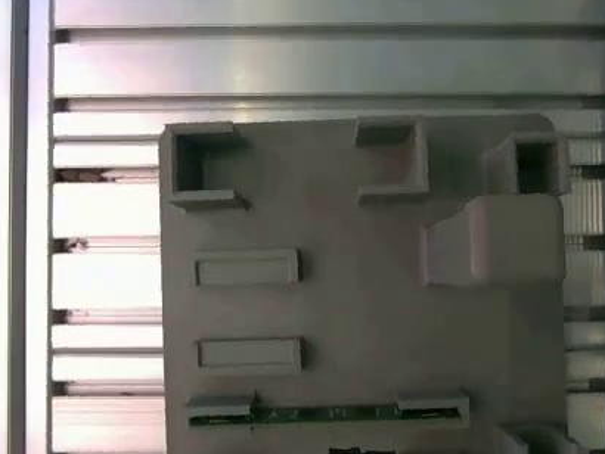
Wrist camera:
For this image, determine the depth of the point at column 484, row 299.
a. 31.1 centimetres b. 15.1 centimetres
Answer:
a.
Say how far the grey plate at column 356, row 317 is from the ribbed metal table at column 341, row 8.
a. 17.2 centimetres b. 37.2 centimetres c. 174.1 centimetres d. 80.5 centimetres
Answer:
a.
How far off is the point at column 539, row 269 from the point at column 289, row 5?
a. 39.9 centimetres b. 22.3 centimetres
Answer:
b.
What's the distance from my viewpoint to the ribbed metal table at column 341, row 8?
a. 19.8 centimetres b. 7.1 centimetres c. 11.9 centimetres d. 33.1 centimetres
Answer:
d.
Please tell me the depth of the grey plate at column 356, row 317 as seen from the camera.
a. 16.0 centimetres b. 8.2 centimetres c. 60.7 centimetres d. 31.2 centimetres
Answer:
d.
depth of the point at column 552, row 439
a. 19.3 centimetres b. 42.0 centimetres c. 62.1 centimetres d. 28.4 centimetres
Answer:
d.
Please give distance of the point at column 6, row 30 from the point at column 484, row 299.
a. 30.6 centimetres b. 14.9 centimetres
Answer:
a.
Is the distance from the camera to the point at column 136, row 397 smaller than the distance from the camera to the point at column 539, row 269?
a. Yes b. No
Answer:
b.
